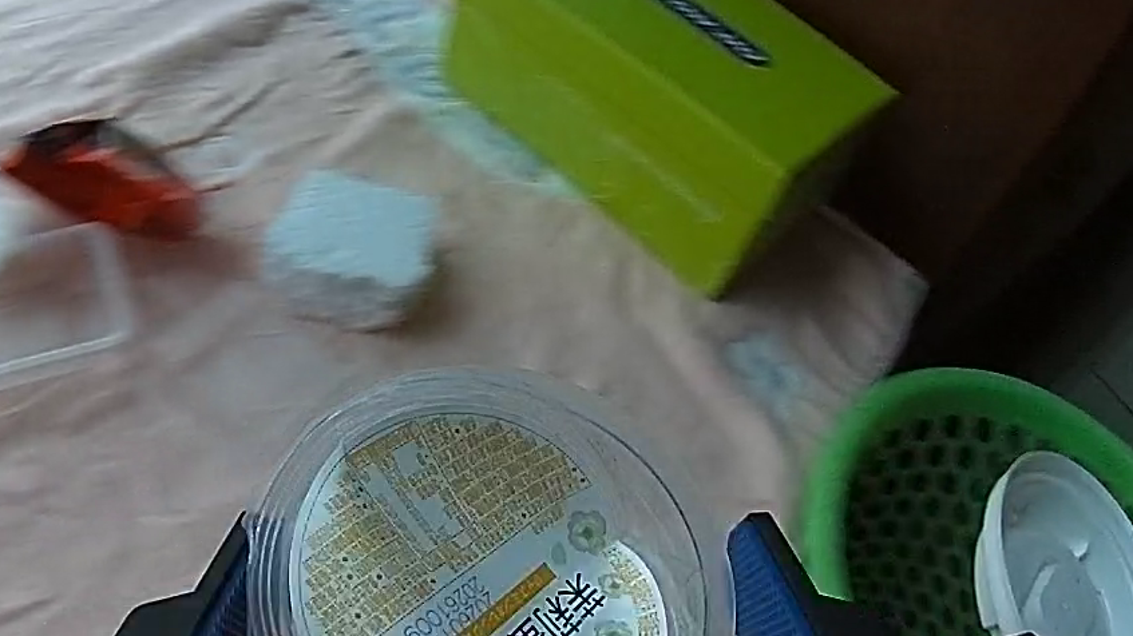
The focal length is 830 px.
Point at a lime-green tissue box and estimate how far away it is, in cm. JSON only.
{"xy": [657, 92], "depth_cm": 35.4}
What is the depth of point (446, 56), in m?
0.446
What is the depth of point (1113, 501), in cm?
20.9
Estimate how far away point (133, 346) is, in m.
0.288
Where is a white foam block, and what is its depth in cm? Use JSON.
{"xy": [356, 246], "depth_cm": 31.7}
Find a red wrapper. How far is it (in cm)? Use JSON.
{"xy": [102, 179], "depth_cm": 28.3}
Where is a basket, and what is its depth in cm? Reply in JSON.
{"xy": [931, 466], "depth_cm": 39.7}
